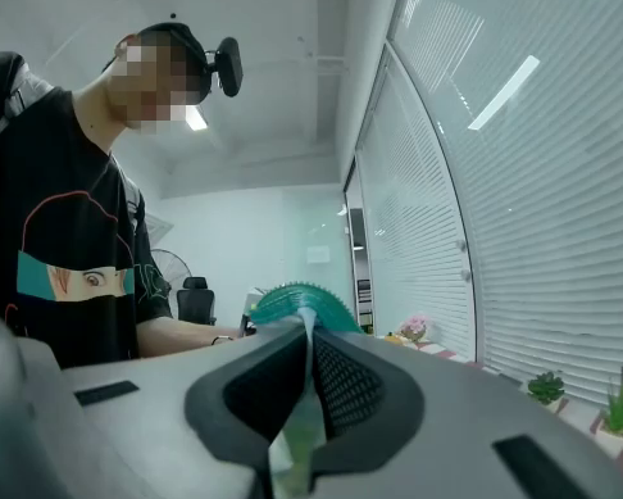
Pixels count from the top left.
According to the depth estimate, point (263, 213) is 262 centimetres from the camera.
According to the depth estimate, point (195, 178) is 273 centimetres from the camera.
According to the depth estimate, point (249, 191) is 268 centimetres from the camera.
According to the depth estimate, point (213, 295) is 242 centimetres from the camera.
